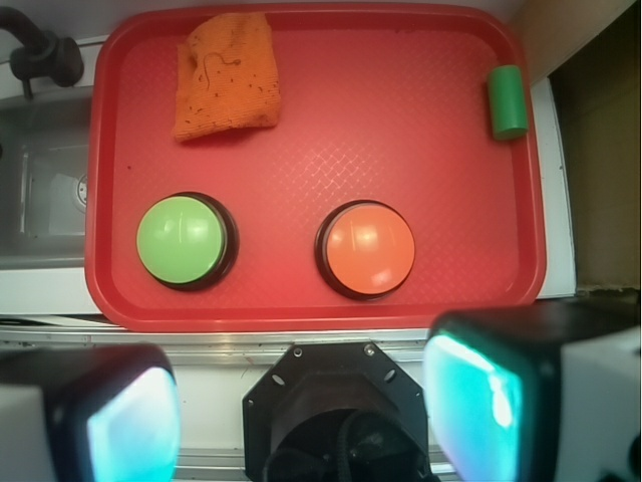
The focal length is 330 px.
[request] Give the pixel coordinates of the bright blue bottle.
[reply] Not found
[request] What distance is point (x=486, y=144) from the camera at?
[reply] 30.4cm
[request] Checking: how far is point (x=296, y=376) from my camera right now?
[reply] 26.0cm
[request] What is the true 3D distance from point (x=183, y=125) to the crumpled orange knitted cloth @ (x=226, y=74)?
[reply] 5.7cm
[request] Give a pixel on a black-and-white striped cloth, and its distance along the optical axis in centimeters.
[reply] Not in the image
